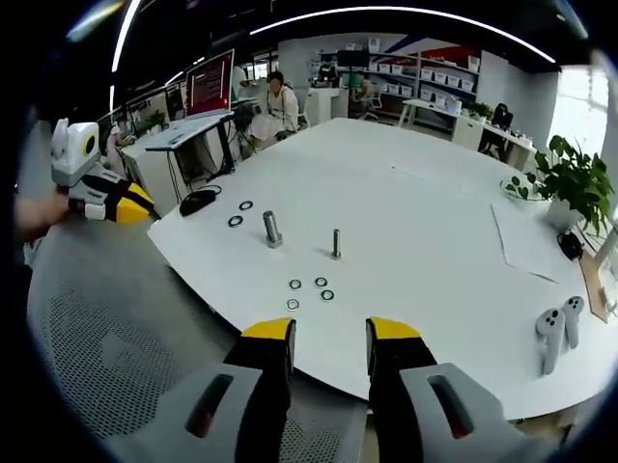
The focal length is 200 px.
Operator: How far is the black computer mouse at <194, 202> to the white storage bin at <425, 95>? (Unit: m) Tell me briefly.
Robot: ~5.291m
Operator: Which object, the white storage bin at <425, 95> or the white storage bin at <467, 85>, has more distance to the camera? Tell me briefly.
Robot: The white storage bin at <425, 95> sits farther back.
